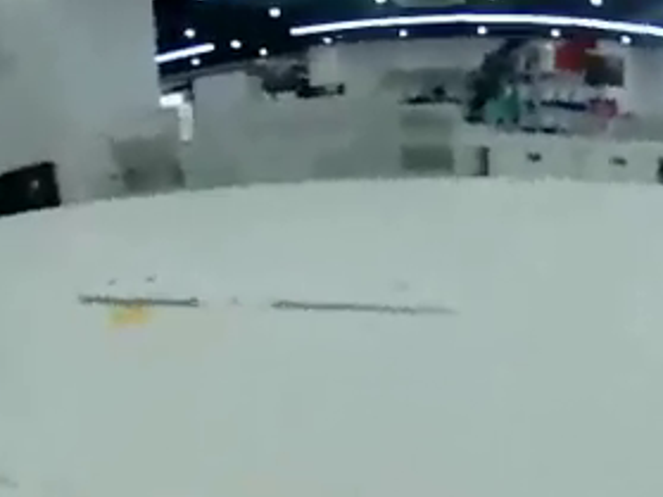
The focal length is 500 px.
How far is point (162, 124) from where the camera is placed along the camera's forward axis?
249.0 cm

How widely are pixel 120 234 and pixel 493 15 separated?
5.846 m

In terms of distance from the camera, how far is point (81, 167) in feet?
8.701

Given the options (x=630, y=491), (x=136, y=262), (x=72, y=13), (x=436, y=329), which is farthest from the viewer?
(x=72, y=13)

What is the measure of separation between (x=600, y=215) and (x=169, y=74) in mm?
5875

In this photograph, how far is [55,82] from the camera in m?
2.482

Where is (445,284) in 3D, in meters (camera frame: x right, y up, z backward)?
(0.081, -0.024, -0.348)

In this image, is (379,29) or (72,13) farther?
(379,29)

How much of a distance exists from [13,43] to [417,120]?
247.7cm

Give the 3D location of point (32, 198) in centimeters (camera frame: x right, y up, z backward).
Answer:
(-161.2, 31.1, -237.0)

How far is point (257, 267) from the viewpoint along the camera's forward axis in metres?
0.420

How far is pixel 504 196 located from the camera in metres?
0.674

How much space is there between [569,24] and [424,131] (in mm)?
4727

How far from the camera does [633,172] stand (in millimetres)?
1914

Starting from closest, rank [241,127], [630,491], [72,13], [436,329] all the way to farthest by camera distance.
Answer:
[630,491] → [436,329] → [241,127] → [72,13]

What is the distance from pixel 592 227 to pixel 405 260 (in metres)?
0.241

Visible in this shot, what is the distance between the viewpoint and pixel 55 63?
2452mm

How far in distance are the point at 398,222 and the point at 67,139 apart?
262.3 centimetres

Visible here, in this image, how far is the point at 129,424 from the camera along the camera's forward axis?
0.660ft

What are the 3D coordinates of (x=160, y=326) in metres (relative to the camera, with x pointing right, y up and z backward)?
(-0.110, -0.050, -0.308)

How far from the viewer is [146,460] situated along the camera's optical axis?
17.6cm

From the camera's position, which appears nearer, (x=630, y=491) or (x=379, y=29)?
(x=630, y=491)
